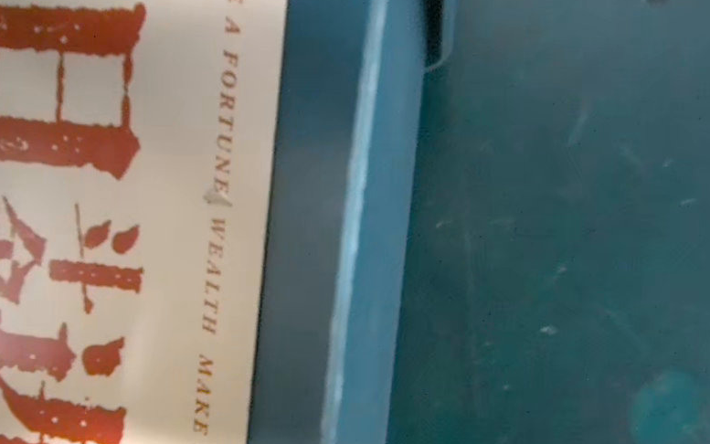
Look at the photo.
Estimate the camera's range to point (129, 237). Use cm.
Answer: 13.6 centimeters
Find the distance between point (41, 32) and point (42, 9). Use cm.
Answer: 0.4 centimeters
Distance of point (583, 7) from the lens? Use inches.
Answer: 5.2 inches
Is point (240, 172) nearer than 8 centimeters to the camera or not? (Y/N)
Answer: N
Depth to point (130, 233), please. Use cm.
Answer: 13.6 centimeters
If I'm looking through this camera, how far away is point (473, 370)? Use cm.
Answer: 12.7 centimeters
